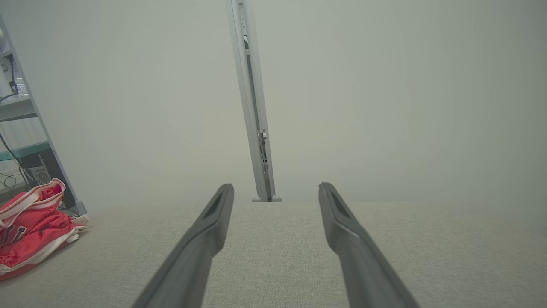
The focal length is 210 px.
The distance between the camera and the grey post at pixel 254,128 comes out to 74 centimeters.
Relative to the camera, pixel 403,137 sits at a depth of 64 centimeters.
The scene depth at pixel 126,235 is 43 centimeters.
In this image, the depth of pixel 64,148 is roughly 94 centimeters.
Between pixel 263,11 and pixel 56,168, the one more in the foreground is pixel 263,11.
Measured from the camera, pixel 253,107 is 72 centimeters away.
